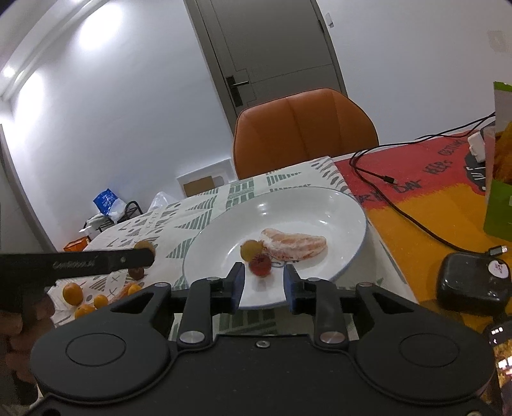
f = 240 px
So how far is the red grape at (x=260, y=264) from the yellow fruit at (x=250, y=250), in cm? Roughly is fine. 3
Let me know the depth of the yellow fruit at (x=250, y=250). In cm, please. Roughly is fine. 26
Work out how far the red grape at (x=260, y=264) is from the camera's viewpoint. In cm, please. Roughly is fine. 24
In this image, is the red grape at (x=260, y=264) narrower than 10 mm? no
